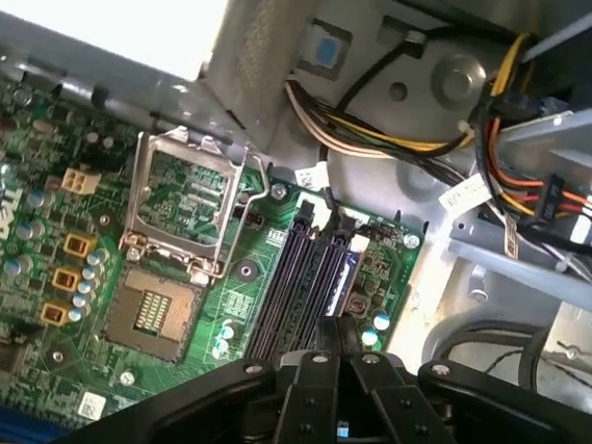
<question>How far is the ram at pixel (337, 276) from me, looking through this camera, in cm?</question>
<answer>20.4 centimeters</answer>
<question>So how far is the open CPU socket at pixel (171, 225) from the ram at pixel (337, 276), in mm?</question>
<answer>87 millimeters</answer>
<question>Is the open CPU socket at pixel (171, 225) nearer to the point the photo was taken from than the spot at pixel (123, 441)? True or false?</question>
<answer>false</answer>
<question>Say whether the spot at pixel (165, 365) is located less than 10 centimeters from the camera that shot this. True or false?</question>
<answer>false</answer>
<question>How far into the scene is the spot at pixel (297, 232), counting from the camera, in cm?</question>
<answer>20.1 centimeters</answer>
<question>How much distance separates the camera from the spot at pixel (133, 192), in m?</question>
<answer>0.189 meters</answer>
